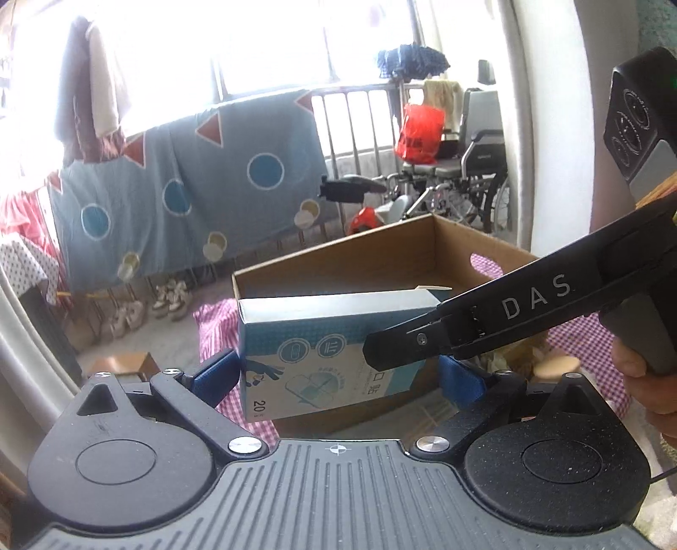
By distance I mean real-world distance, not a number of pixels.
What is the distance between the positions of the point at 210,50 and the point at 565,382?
2.136m

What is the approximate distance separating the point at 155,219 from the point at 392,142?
1.497 m

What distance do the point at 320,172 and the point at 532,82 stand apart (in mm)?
1238

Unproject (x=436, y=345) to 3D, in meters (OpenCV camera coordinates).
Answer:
(0.034, 0.023, 0.107)

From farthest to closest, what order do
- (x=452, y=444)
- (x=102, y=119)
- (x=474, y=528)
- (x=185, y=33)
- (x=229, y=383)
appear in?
(x=185, y=33), (x=102, y=119), (x=229, y=383), (x=452, y=444), (x=474, y=528)

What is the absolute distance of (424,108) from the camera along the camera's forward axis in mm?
1325

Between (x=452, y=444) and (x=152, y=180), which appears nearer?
(x=452, y=444)

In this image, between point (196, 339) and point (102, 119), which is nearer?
point (102, 119)

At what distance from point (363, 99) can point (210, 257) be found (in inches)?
51.45

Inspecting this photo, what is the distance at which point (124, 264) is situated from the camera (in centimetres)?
152.9

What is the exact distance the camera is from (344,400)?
0.147m

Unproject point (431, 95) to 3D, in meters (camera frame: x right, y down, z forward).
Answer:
(0.602, -1.207, 1.769)

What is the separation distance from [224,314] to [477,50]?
2008mm

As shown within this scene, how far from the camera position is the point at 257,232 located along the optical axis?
5.802 feet

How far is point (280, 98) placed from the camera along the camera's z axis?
1.514m

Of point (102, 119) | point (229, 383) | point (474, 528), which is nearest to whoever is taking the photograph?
point (474, 528)

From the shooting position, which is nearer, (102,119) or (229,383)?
(229,383)

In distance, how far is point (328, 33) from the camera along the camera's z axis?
5.248 ft

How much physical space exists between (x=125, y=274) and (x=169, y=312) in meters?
0.412

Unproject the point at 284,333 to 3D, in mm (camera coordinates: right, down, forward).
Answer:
(-22, 21, 122)

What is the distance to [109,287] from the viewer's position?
153.9 cm

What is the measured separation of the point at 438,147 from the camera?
4.661 feet

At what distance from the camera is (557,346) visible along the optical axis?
0.347 metres
